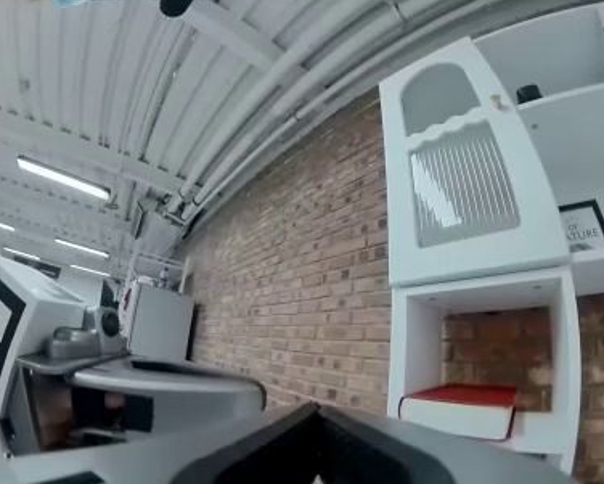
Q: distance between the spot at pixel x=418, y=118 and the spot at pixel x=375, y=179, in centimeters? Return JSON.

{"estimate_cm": 49.0}

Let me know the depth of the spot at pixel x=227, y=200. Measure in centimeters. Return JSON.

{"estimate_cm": 247.3}

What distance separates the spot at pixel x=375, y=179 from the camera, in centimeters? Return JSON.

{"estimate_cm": 101.4}

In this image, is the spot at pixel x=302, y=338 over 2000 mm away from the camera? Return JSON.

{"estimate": false}

